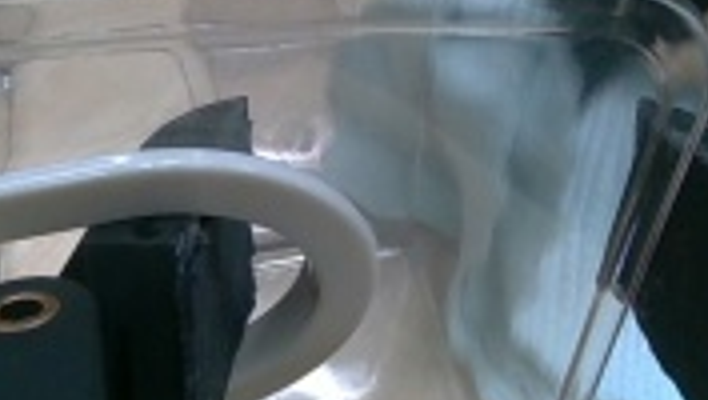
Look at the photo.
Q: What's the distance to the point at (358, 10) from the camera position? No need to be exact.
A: approximately 7 cm
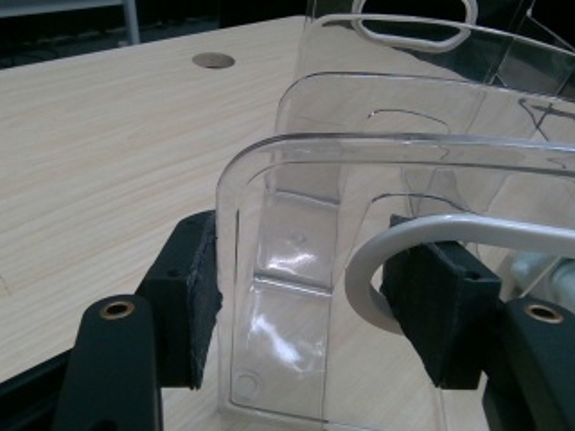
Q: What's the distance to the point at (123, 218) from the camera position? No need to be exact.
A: approximately 25 cm
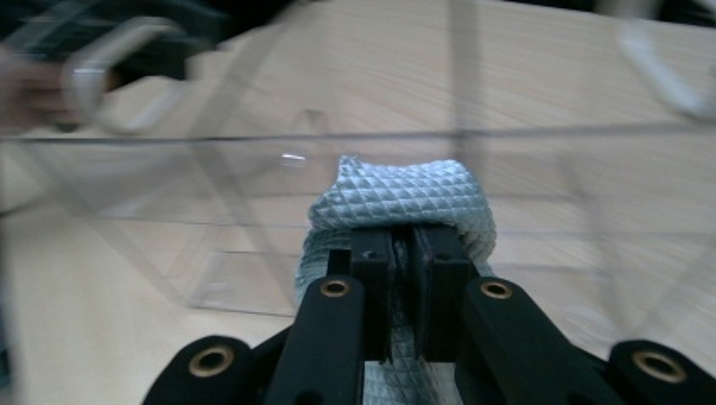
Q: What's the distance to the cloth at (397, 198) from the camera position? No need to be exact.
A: approximately 9 cm
